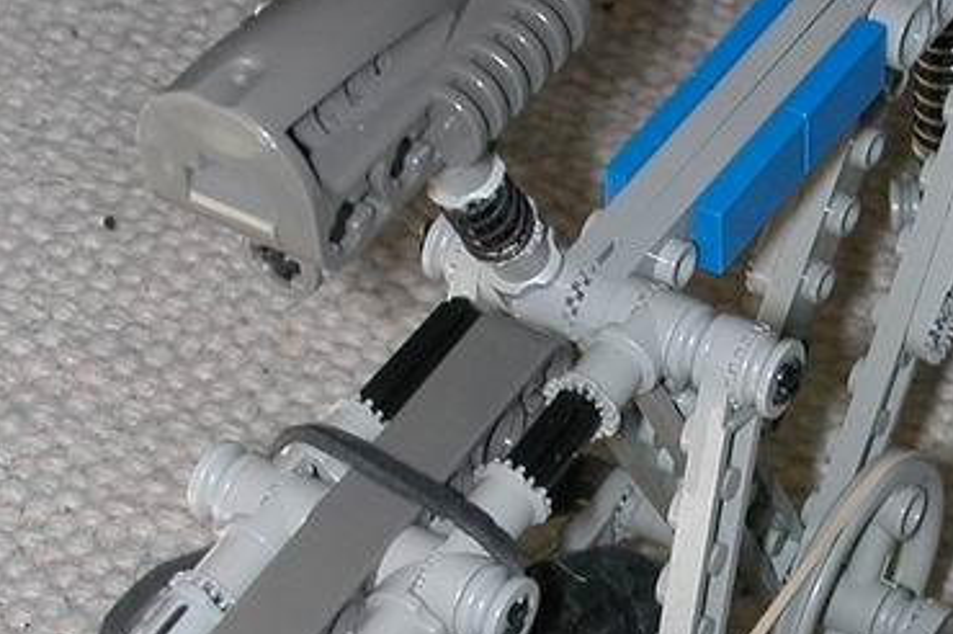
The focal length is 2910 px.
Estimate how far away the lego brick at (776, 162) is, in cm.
28.1
